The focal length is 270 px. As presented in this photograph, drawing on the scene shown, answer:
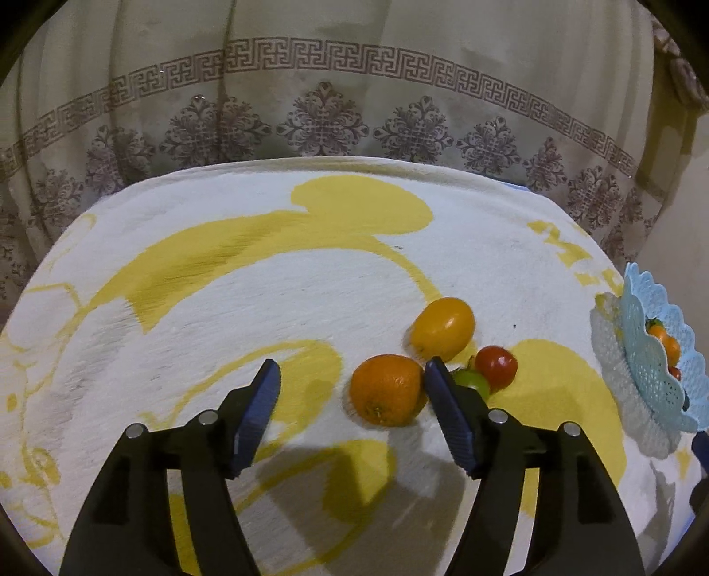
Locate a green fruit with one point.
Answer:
(473,381)

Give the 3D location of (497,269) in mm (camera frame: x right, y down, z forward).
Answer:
(135, -21, 226)

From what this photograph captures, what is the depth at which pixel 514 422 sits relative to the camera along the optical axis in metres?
0.069

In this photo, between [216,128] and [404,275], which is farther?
[216,128]

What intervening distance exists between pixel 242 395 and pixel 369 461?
0.243 ft

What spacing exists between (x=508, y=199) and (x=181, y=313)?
397 mm

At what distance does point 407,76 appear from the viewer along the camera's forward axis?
302 mm

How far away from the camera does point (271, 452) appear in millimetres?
114

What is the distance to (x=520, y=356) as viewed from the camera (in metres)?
0.166

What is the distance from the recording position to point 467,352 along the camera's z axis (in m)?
0.167

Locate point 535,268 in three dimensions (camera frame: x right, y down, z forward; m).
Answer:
(0.187, -0.024, 0.231)

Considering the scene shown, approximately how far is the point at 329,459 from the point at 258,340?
3.18 inches

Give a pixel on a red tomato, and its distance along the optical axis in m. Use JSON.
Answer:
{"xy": [497, 367], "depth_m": 0.138}

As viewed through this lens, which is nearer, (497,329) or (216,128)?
(497,329)

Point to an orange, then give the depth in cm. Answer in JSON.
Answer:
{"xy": [387, 390], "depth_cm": 11.4}

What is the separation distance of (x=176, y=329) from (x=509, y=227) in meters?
0.337

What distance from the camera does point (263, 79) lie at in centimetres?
27.1

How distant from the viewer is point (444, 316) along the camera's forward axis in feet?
0.492

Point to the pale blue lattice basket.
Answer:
[656,355]

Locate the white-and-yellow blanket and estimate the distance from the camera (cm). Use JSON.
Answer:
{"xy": [310, 284], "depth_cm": 19.1}

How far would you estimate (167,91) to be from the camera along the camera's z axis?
246mm

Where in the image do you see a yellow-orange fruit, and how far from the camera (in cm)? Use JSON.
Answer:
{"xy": [443, 328], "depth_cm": 14.7}
